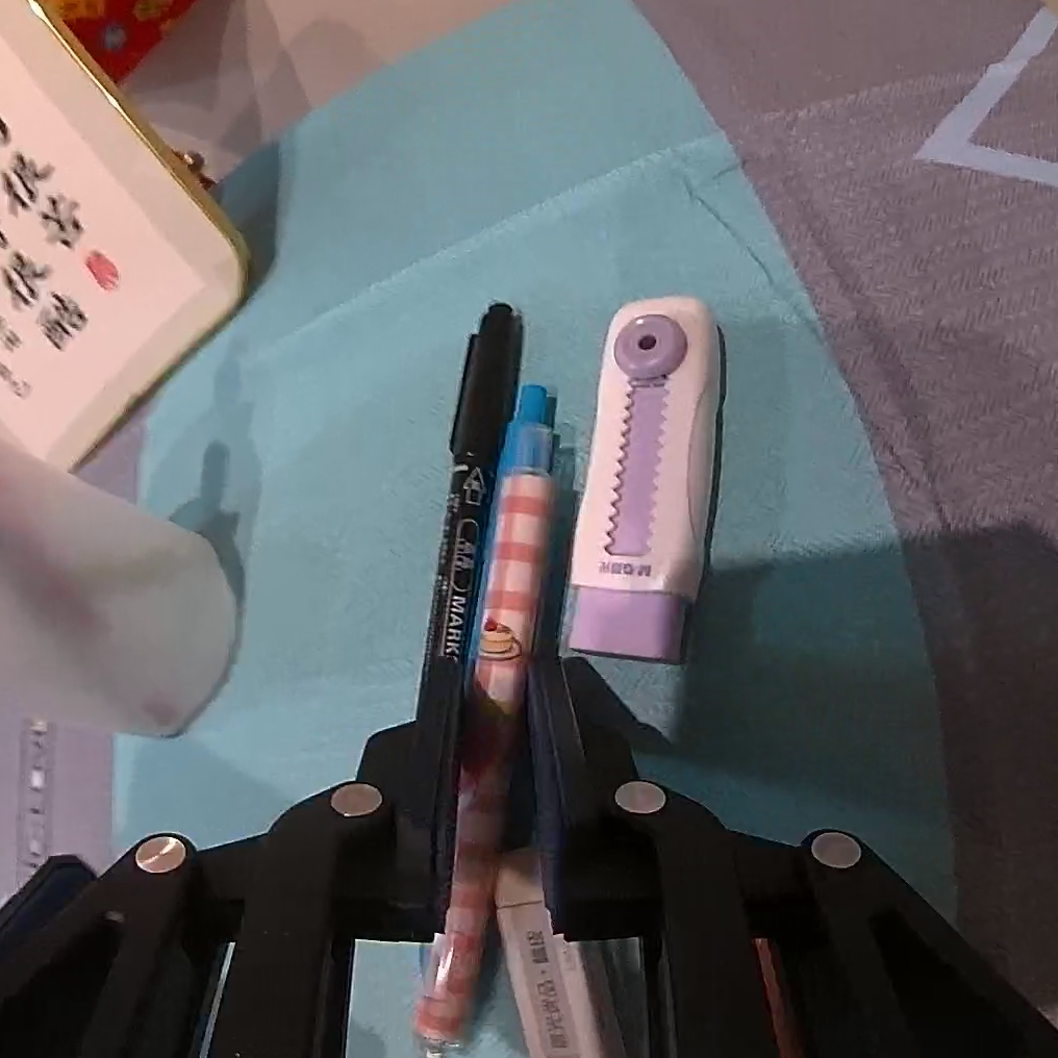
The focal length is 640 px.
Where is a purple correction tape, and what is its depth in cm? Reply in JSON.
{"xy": [649, 484], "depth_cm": 12.0}
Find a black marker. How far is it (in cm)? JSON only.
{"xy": [471, 476], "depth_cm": 15.0}
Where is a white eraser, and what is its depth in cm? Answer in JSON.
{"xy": [570, 994], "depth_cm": 9.3}
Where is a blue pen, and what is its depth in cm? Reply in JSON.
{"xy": [533, 413], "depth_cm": 14.7}
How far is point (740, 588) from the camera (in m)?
0.12
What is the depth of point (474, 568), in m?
0.14
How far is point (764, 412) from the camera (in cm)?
12.7
